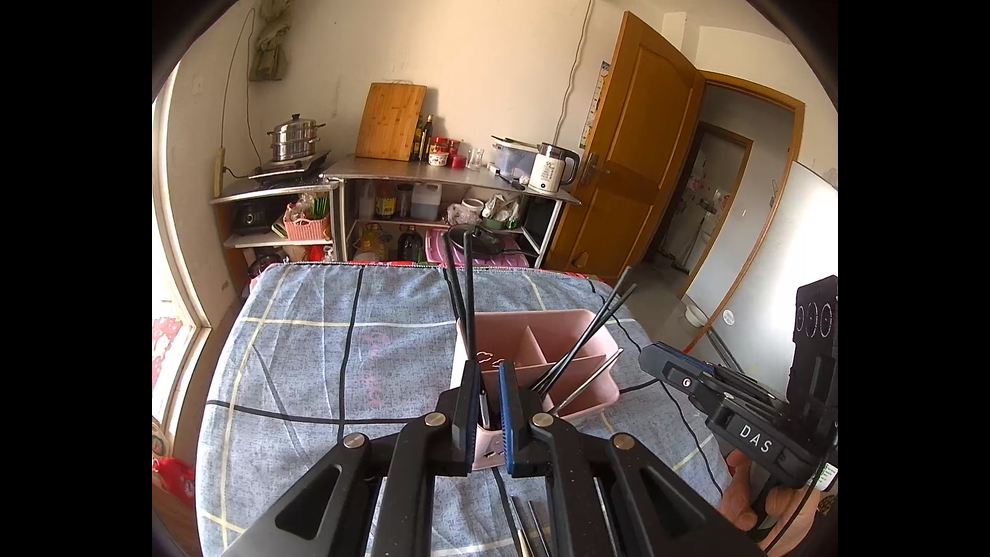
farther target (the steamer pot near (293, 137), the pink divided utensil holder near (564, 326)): the steamer pot
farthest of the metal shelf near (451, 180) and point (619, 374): the metal shelf near (451, 180)
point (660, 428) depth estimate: 31.1 centimeters
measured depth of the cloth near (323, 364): 28.3 centimeters
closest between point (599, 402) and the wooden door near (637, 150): point (599, 402)
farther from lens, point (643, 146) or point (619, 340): point (643, 146)
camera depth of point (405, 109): 104.6 centimeters
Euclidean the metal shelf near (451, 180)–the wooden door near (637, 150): 107.1 centimeters
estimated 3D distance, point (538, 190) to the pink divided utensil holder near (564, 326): 103.8 centimeters
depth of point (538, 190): 114.1 centimeters
